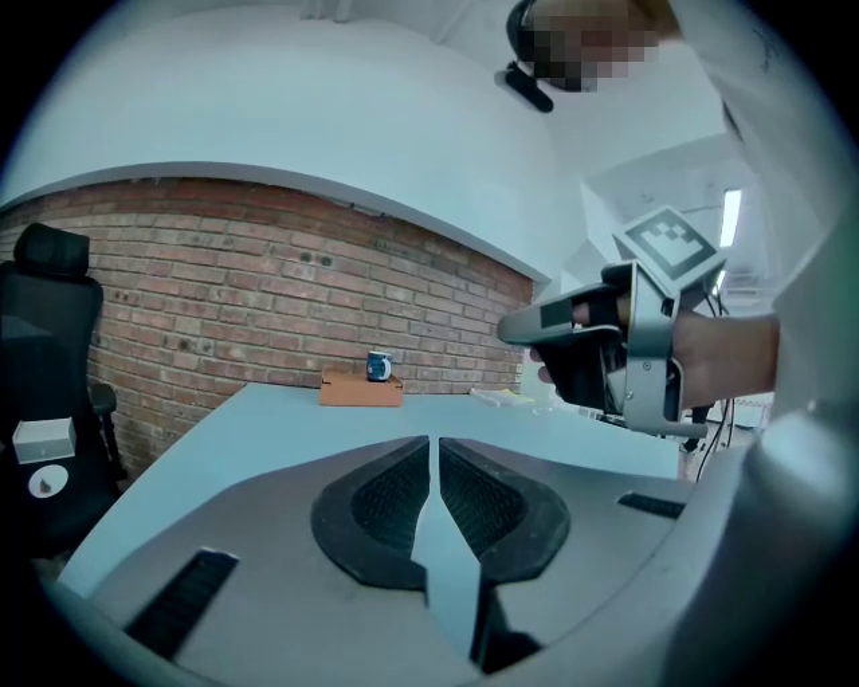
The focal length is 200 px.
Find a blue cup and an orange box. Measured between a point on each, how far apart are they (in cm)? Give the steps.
Blue cup: pixel (377, 361), depth ≈ 58.2 cm
Orange box: pixel (341, 387), depth ≈ 52.3 cm
Offset across the image ≈ 11.1 cm
Depth offset = 58.2 - 52.3 = 5.9 cm
Distance = sqrt(offset across the image^2 + depth offset^2) = sqrt(11.1^2 + 5.9^2) = 12.6 cm
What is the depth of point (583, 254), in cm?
87.6
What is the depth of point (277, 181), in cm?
45.9
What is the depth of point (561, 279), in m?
0.941
